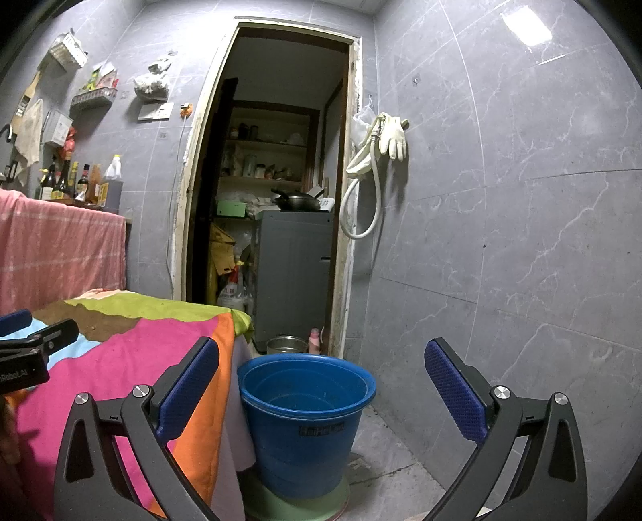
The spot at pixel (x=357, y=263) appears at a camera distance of 107.7 cm.
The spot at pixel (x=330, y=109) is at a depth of 193.8 cm.
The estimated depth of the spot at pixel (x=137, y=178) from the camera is 78.0 cm.
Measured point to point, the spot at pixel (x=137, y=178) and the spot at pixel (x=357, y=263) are 104.3 cm apart.
